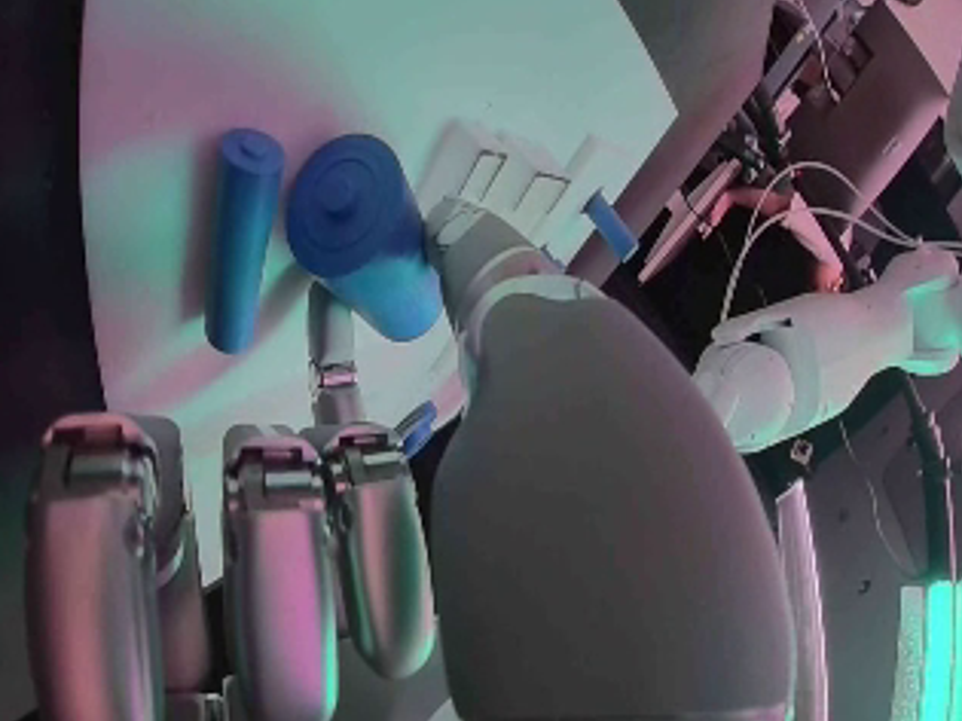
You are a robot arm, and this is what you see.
Quick question, how long is the slimmer blue peg (m)?
=> 0.050
